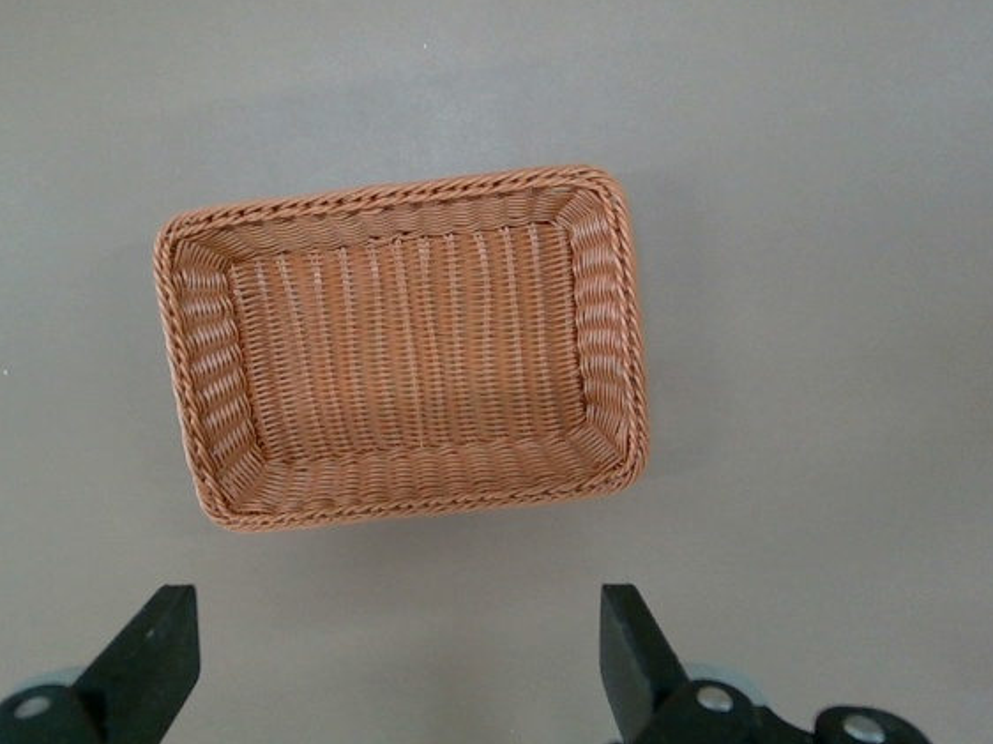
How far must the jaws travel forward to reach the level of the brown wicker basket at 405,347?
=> Something like 396 millimetres.
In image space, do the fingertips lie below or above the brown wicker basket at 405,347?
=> In the photo, the fingertips are below the brown wicker basket at 405,347.
